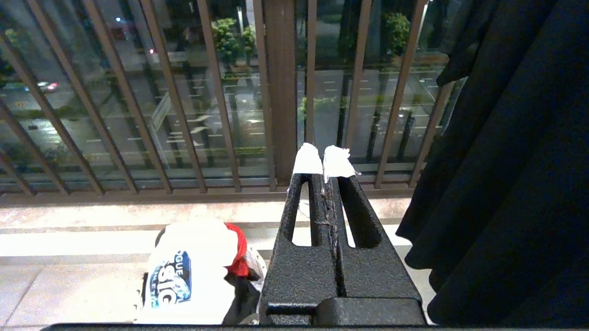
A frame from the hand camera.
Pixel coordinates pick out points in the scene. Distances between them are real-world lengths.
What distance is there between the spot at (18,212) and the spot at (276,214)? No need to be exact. 0.97 m
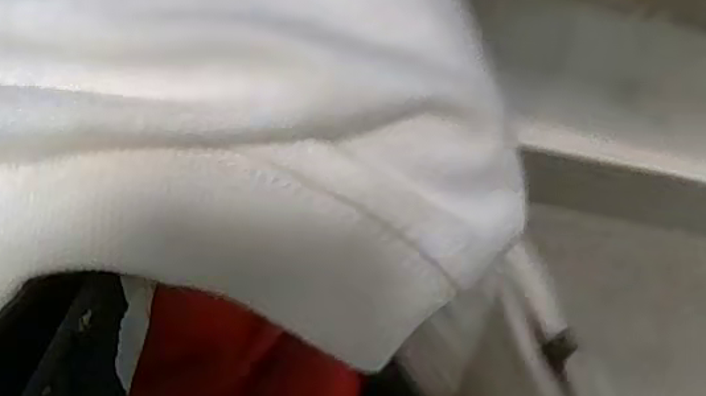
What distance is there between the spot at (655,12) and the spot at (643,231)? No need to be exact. 0.24 m
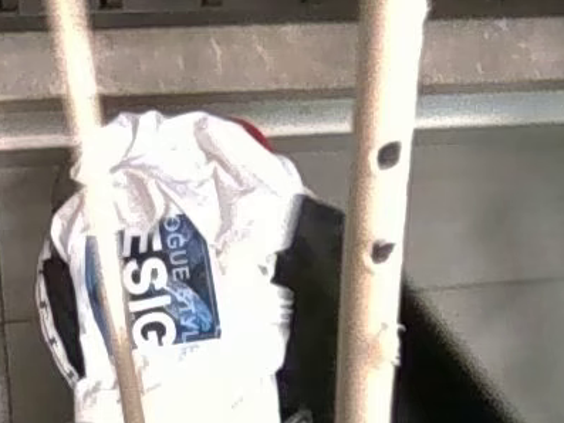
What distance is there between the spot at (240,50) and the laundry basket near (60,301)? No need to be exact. 0.43 m
